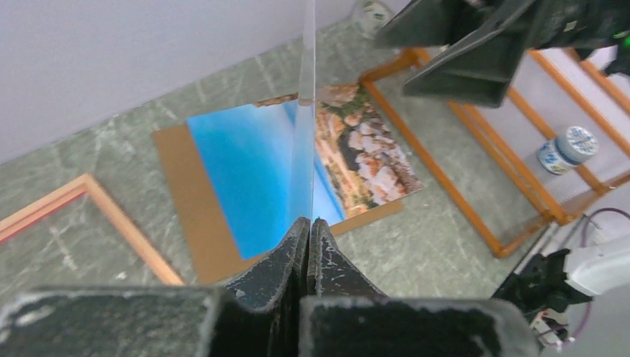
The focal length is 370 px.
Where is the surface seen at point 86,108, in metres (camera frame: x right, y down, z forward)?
(-0.395, -0.122, 0.648)

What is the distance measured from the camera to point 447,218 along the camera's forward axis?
2.468 feet

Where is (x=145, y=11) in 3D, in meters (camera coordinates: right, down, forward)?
(-0.263, -0.259, 0.580)

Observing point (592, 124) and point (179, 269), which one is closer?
point (179, 269)

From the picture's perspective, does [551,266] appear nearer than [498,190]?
Yes

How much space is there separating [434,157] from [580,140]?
0.267m

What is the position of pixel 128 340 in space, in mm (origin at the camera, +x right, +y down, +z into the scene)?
(-16, 14, 32)

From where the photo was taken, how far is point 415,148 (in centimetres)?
79.9

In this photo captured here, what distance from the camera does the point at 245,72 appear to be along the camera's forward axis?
80.8cm

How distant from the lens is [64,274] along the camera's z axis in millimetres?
557

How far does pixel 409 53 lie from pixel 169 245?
26.72 inches

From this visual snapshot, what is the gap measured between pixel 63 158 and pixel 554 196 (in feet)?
2.901

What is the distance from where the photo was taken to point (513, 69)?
27.4 centimetres

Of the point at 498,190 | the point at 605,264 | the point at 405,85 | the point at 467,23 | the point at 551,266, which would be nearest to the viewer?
the point at 405,85

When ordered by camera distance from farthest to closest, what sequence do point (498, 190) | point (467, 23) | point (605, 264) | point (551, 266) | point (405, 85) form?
point (498, 190), point (551, 266), point (605, 264), point (467, 23), point (405, 85)

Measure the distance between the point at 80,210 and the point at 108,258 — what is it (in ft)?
0.313

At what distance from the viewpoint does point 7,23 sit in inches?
18.58

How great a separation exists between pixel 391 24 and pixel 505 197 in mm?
593

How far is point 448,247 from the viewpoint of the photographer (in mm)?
721

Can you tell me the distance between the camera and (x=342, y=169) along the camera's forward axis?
2.441ft

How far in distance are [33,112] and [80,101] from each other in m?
0.068

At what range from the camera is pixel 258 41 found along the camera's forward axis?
0.810 metres

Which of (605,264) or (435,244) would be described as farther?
(435,244)
